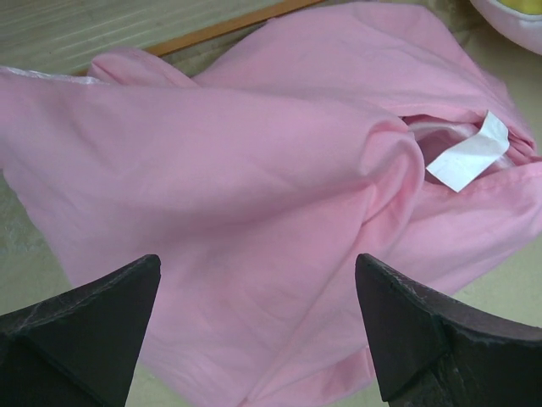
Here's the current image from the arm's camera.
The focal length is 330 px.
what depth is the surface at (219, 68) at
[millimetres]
I'd estimate 259 millimetres.
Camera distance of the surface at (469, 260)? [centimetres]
About 25.3 centimetres.
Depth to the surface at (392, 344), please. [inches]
The camera is 4.1 inches from the surface at (392, 344).
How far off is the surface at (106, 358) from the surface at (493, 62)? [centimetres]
approx 40.3 centimetres
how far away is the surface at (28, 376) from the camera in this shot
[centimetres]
It's 6.8 centimetres away.
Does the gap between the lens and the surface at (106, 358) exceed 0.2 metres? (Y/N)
N.
